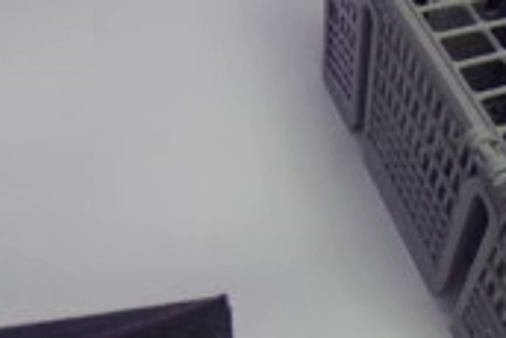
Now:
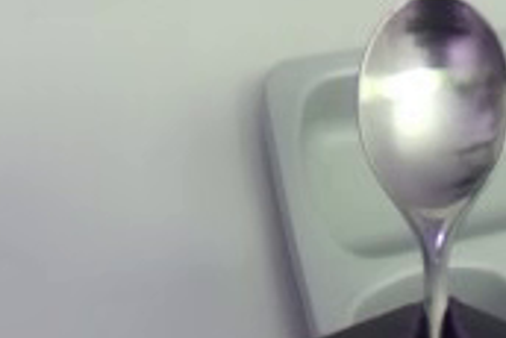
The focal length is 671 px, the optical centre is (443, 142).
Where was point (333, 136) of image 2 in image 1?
out of view
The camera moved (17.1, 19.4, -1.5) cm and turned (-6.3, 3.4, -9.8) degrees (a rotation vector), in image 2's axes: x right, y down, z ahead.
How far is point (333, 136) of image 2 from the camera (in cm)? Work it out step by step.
Match in image 1: out of view, so can't triangulate
Depth by eye ≈ 26.8 cm
